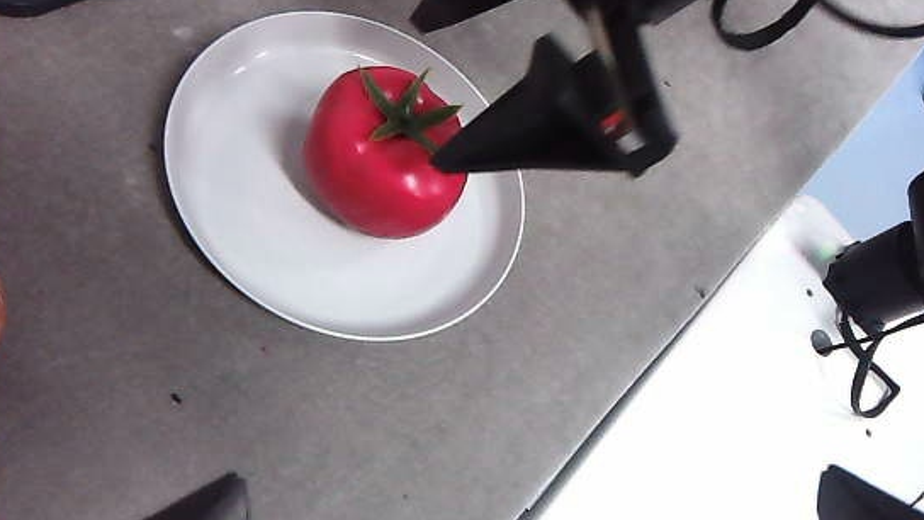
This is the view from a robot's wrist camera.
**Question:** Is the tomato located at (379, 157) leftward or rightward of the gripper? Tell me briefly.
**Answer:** Aligning the TCP with the tomato located at (379, 157) requires a shift to the left.

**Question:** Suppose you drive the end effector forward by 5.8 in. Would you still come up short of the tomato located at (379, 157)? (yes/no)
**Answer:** Yes.

